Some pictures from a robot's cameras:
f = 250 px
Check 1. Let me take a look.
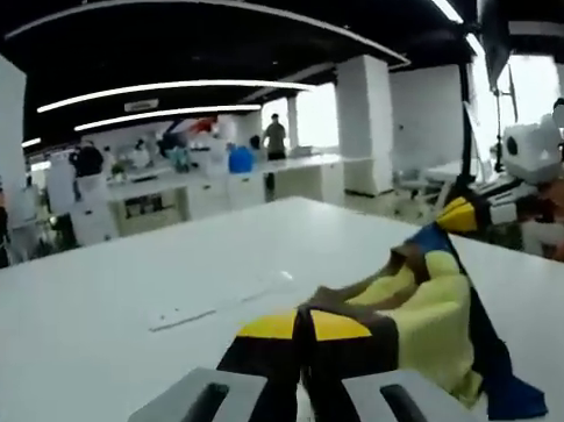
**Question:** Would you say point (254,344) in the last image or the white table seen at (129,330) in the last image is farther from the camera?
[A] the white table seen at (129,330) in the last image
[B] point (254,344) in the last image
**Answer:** [A] the white table seen at (129,330) in the last image

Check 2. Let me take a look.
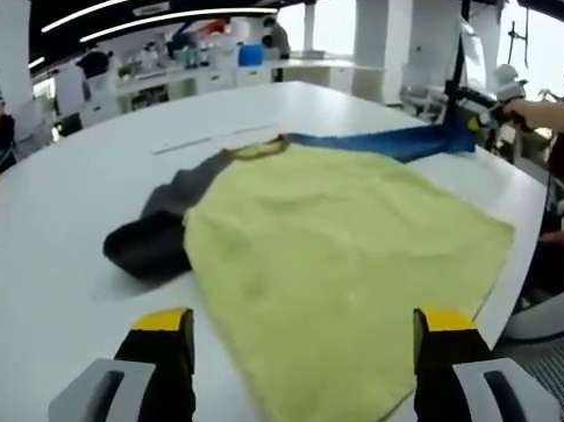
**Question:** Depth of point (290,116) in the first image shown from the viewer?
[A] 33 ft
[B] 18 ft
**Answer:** [B] 18 ft

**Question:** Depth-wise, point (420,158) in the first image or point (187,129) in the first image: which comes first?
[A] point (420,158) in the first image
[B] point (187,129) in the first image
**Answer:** [A] point (420,158) in the first image

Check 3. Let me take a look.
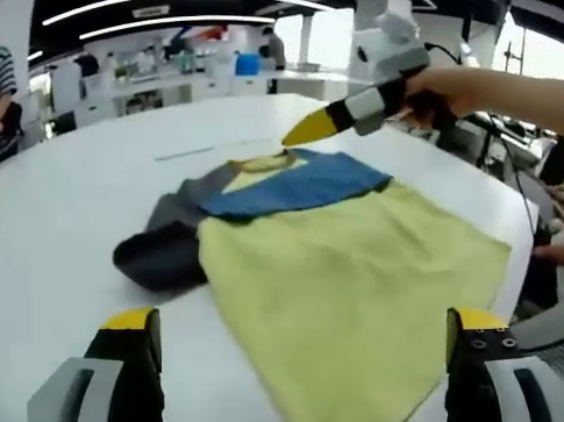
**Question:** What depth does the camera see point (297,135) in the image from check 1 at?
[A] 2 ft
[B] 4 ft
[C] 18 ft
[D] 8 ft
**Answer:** [C] 18 ft

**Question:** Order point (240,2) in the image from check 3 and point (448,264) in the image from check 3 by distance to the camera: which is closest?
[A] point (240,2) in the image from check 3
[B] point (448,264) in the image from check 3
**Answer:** [B] point (448,264) in the image from check 3

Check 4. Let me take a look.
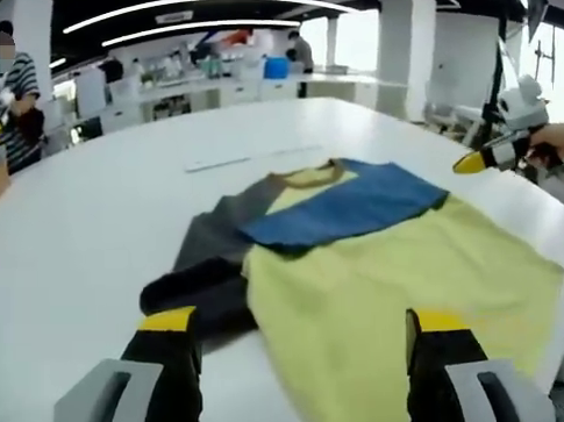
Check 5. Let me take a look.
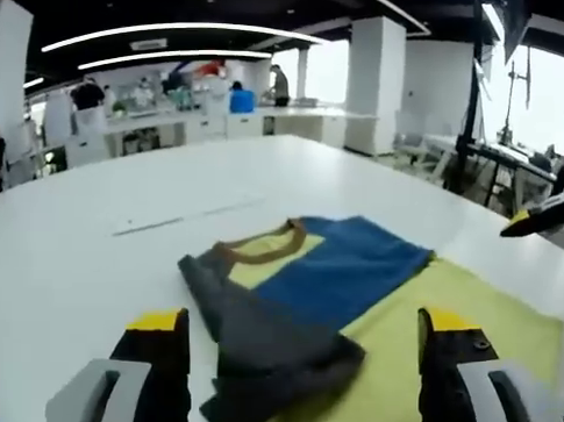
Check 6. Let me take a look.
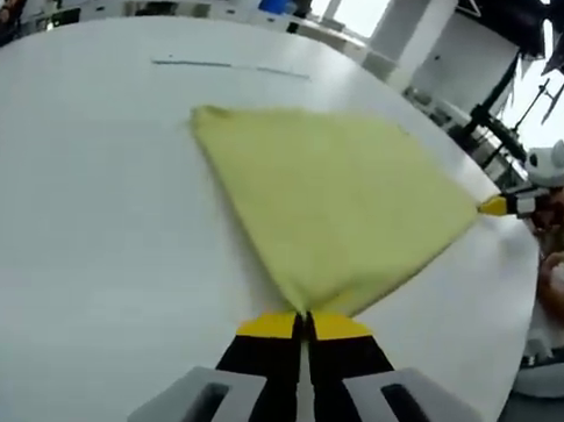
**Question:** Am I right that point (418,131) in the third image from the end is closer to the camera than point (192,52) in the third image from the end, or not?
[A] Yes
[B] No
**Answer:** [A] Yes

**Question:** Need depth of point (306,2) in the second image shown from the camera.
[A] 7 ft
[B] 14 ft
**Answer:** [B] 14 ft

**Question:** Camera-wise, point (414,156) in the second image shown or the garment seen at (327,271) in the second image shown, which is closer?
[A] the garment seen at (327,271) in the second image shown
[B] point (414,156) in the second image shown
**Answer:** [A] the garment seen at (327,271) in the second image shown

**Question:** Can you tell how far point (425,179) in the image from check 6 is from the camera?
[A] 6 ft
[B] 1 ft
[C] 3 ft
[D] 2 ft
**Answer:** [B] 1 ft

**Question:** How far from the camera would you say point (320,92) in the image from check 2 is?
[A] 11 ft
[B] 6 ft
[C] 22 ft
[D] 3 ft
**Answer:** [D] 3 ft

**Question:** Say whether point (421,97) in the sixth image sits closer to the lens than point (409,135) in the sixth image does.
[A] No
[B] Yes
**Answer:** [A] No

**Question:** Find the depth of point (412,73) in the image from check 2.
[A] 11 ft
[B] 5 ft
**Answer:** [A] 11 ft

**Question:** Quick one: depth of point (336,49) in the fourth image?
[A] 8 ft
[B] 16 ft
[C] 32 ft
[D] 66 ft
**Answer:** [B] 16 ft

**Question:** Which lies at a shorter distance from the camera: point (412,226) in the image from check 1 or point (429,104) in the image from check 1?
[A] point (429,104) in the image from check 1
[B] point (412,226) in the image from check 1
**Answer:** [B] point (412,226) in the image from check 1

